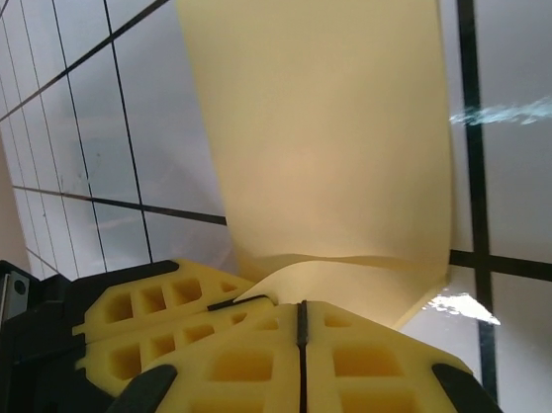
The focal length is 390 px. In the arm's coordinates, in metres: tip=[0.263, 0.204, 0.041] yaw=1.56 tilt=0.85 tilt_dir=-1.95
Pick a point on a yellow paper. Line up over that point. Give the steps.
Yellow paper: at (313, 40)
Going straight down, the gripper lands at: (380, 282)
Error right in the image ~ -0.024 m
Error up in the image ~ 0.070 m
Image right, in the arm's axes = (cos(yaw), sin(yaw)) = (cos(1.56), sin(1.56)) = (0.011, 1.000)
Image up, in the arm's axes = (-sin(yaw), cos(yaw)) = (-1.000, 0.011)
Move = error right * image right + error up * image up = -0.024 * (0.011, 1.000) + 0.070 * (-1.000, 0.011) = (-0.070, -0.023) m
Goal = tip + move = (0.263, 0.204) + (-0.070, -0.023) = (0.193, 0.181) m
Distance to move = sqrt((-0.070)**2 + (-0.023)**2) = 0.074 m
Lined up to begin with (within 0.02 m)? 0.074 >= 0.02, so no
